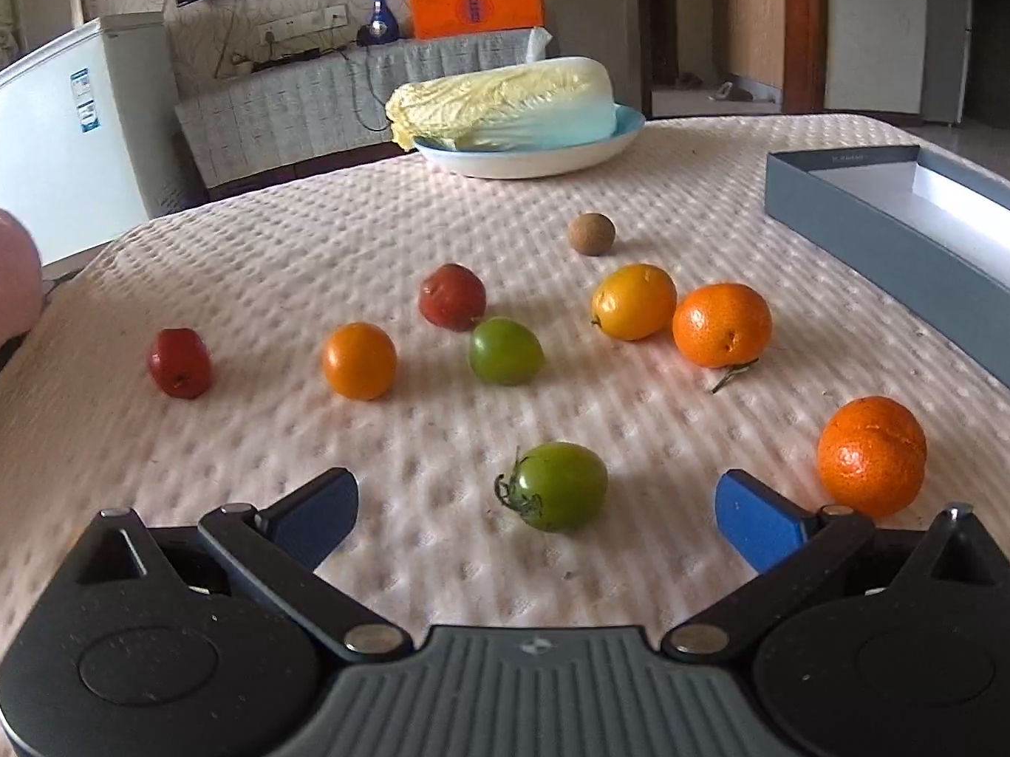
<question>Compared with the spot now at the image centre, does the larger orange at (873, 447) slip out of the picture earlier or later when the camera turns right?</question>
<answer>later</answer>
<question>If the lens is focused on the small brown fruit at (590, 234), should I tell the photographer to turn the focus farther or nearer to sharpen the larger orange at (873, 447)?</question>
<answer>nearer</answer>
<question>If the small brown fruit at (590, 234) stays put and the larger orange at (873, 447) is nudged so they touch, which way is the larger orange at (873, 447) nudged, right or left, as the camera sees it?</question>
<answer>left</answer>
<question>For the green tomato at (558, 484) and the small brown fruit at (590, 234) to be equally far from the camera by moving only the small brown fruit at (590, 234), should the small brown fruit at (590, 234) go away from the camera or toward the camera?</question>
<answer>toward the camera</answer>
